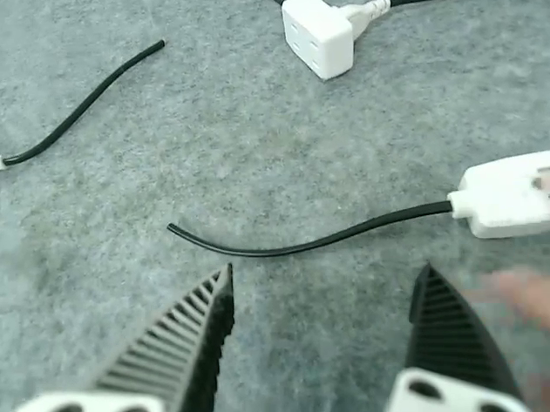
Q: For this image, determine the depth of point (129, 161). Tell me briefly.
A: The depth of point (129, 161) is 221 millimeters.
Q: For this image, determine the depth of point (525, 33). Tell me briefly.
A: The depth of point (525, 33) is 212 millimeters.
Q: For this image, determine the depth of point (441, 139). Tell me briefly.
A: The depth of point (441, 139) is 191 millimeters.
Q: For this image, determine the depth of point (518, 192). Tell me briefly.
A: The depth of point (518, 192) is 156 millimeters.
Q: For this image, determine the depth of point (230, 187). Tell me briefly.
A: The depth of point (230, 187) is 200 millimeters.
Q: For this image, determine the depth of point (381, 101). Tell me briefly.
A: The depth of point (381, 101) is 208 millimeters.
